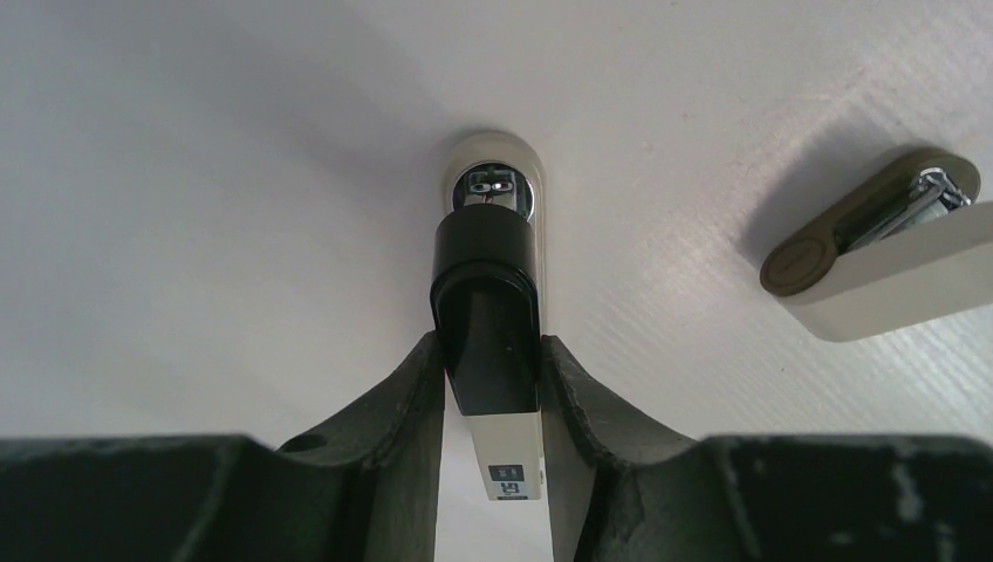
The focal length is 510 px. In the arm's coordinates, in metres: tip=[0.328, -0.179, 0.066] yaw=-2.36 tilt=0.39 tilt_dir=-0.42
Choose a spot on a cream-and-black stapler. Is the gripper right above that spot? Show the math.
Cream-and-black stapler: pixel (490, 292)
Where the gripper would land: (493, 343)
Error right in the picture ≈ 0.002 m
Error up in the picture ≈ 0.028 m
Picture right, in the arm's axes = (cos(yaw), sin(yaw)) = (cos(-2.36), sin(-2.36)) = (-0.710, -0.704)
Picture up, in the arm's axes = (-sin(yaw), cos(yaw)) = (0.704, -0.710)
Move = error right × picture right + error up × picture up = 0.002 × (-0.710, -0.704) + 0.028 × (0.704, -0.710) = (0.018, -0.021) m
Goal = tip + move = (0.328, -0.179) + (0.018, -0.021) = (0.346, -0.200) m
Length of the move = √(0.018² + (-0.021)²) = 0.028 m
Lined up (within 0.02 m)? 0.028 ≥ 0.02, so no
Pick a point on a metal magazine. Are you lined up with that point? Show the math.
Metal magazine: pixel (497, 186)
Where the gripper would land: (493, 343)
Error right in the picture ≈ -0.005 m
Error up in the picture ≈ 0.035 m
Picture right, in the arm's axes = (cos(yaw), sin(yaw)) = (cos(-2.36), sin(-2.36)) = (-0.710, -0.704)
Picture up, in the arm's axes = (-sin(yaw), cos(yaw)) = (0.704, -0.710)
Move = error right × picture right + error up × picture up = -0.005 × (-0.710, -0.704) + 0.035 × (0.704, -0.710) = (0.028, -0.021) m
Goal = tip + move = (0.328, -0.179) + (0.028, -0.021) = (0.356, -0.200) m
Length of the move = √(0.028² + (-0.021)²) = 0.035 m
Lined up (within 0.02 m)? 0.035 ≥ 0.02, so no
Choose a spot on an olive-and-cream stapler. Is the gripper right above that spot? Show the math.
Olive-and-cream stapler: pixel (874, 240)
Where the gripper would land: (493, 343)
Error right in the picture ≈ 0.112 m
Error up in the picture ≈ 0.025 m
Picture right, in the arm's axes = (cos(yaw), sin(yaw)) = (cos(-2.36), sin(-2.36)) = (-0.710, -0.704)
Picture up, in the arm's axes = (-sin(yaw), cos(yaw)) = (0.704, -0.710)
Move = error right × picture right + error up × picture up = 0.112 × (-0.710, -0.704) + 0.025 × (0.704, -0.710) = (-0.062, -0.097) m
Goal = tip + move = (0.328, -0.179) + (-0.062, -0.097) = (0.266, -0.276) m
Length of the move = √((-0.062)² + (-0.097)²) = 0.115 m
Lined up (within 0.02 m)? 0.115 ≥ 0.02, so no
